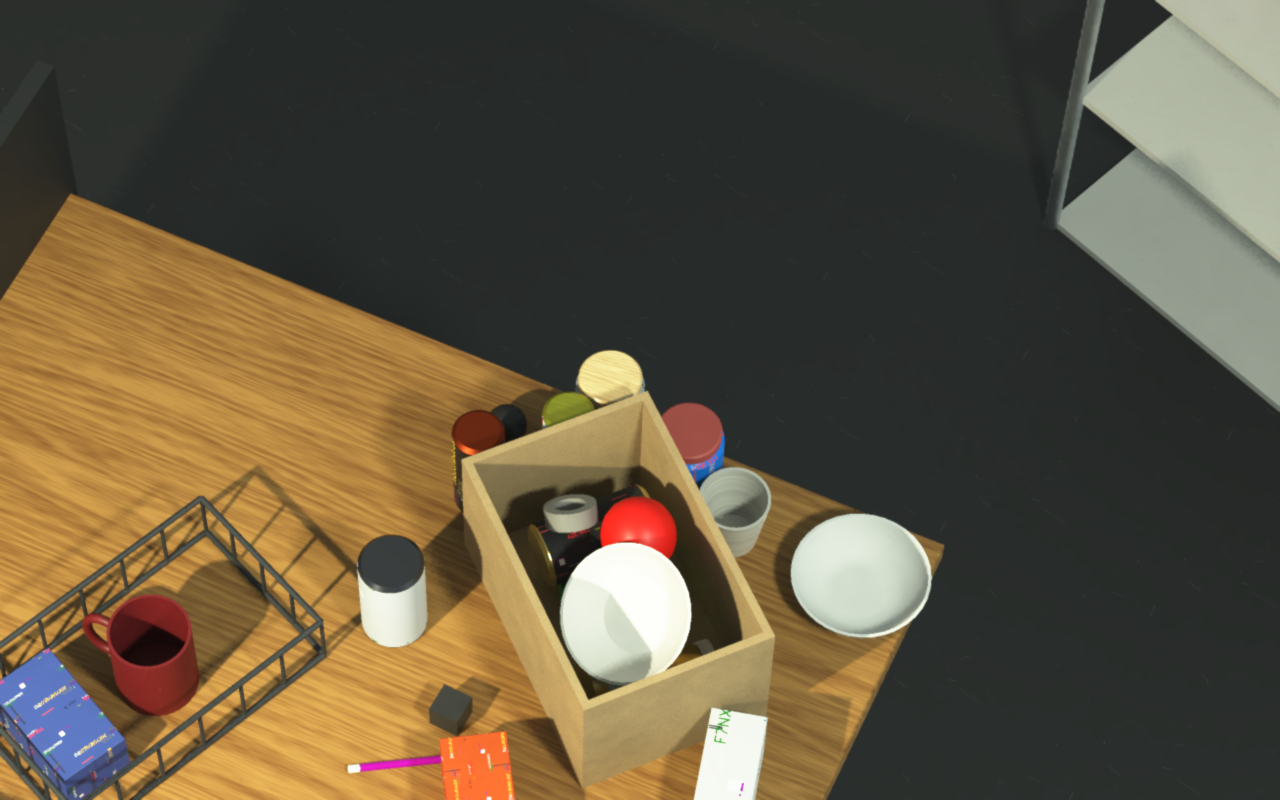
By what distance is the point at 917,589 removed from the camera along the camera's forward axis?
151.83 inches

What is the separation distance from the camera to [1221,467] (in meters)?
4.742

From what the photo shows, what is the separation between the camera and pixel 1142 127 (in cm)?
465.9

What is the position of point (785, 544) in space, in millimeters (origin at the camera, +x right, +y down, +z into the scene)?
(149, 148, 3906)

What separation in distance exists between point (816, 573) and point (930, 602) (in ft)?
2.555

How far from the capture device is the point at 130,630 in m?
3.783

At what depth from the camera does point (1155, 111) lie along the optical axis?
467.2 centimetres

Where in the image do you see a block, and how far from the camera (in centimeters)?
(450, 710), 376.4 centimeters

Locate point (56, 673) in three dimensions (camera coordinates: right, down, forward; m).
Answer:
(-0.572, 0.268, 3.743)

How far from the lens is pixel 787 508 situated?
392.8cm

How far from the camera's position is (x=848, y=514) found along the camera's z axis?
3.879 meters

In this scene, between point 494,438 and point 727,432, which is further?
point 727,432

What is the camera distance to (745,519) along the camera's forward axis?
3.915 m

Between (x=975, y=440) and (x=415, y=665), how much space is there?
1.151 metres

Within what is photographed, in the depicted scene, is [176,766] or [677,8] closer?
[176,766]

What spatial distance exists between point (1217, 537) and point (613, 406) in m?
1.175

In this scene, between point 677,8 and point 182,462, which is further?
point 677,8

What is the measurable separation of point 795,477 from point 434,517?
0.903 metres
